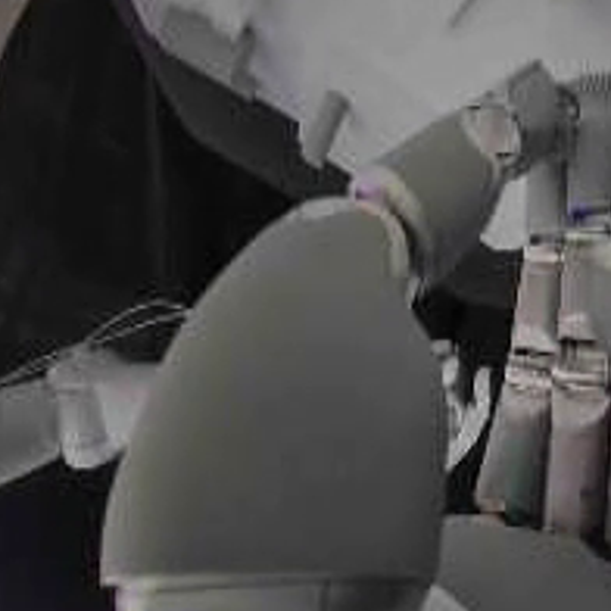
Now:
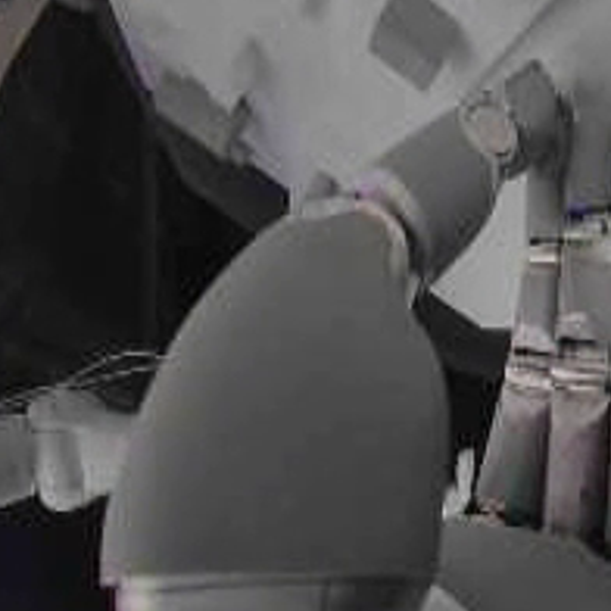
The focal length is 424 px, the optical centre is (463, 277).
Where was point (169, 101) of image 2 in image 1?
[174, 39]
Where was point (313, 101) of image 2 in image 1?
[320, 14]
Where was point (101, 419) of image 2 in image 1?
[122, 373]
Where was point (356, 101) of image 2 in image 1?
[365, 6]
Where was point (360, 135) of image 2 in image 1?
[369, 43]
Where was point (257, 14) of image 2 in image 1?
out of view
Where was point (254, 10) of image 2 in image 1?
out of view
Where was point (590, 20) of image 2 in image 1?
out of view
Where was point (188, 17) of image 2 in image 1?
out of view
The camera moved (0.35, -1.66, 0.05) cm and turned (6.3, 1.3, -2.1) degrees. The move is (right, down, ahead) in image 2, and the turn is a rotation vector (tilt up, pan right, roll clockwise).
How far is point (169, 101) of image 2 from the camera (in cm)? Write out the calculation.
Same point in image 1: (174, 39)
Lens distortion: too large to triangulate
Depth: about 22.3 cm
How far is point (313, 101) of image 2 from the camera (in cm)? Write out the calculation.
Same point in image 1: (320, 14)
Lens distortion: too large to triangulate
Depth: about 20.8 cm
